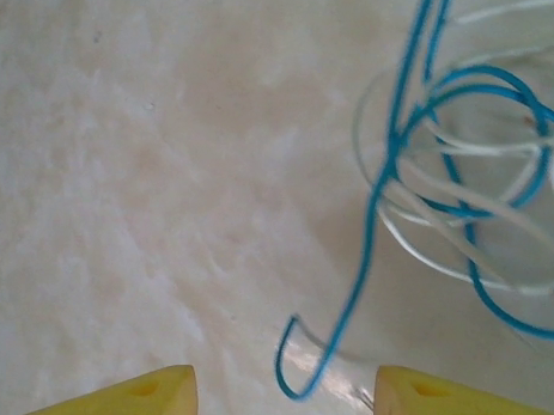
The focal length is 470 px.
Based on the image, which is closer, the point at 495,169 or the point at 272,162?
the point at 495,169

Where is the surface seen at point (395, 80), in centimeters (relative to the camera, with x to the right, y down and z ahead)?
(3.4, -3.6, 13.3)

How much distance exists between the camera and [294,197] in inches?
5.78

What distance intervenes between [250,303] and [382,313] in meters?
0.04

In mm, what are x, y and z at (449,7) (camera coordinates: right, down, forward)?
(47, -54, 127)

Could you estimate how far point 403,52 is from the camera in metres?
0.13

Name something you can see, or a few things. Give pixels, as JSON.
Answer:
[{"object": "blue cable", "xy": [321, 367]}]

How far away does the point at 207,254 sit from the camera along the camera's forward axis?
0.16 metres

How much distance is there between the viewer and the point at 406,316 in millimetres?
122

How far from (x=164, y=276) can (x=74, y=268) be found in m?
0.06

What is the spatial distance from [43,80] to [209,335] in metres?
0.17

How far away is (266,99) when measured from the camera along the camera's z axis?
15.8 centimetres

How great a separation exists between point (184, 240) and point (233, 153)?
37 millimetres

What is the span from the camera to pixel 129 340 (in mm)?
181

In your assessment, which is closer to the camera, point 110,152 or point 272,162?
point 272,162

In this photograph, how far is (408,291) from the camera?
123 millimetres

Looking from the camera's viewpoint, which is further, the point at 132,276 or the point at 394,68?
the point at 132,276

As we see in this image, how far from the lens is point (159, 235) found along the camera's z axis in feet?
0.59
